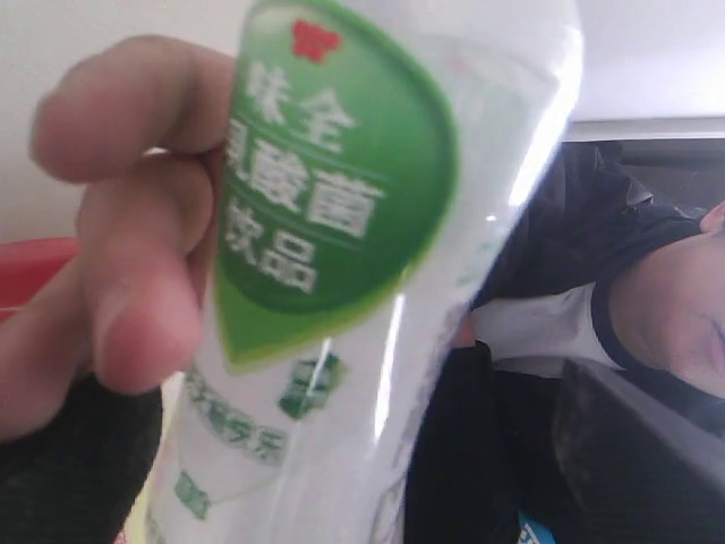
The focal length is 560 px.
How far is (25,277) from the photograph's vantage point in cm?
15.2

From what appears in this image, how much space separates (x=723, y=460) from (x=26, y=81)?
0.22m

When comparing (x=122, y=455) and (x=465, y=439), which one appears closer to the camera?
(x=122, y=455)

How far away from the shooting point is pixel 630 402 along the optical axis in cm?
9.6

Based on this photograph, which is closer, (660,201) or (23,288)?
(23,288)

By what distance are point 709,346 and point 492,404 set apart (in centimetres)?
19.6

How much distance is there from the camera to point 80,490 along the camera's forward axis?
0.291ft

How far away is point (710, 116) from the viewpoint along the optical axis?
0.96m

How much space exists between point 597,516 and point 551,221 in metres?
0.46

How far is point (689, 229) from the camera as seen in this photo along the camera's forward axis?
54.9 centimetres

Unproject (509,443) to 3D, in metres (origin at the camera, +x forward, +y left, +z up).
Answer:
(0.553, -0.146, -0.194)

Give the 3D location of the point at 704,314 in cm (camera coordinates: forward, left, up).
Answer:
(44.7, -27.2, -5.3)

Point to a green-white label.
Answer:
(340, 227)

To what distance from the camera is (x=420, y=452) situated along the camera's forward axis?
0.53 metres

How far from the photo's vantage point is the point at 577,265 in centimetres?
55.3

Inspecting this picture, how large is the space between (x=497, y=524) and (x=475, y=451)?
0.07 metres

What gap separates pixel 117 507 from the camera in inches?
3.97

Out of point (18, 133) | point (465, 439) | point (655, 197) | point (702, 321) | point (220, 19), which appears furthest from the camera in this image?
point (655, 197)
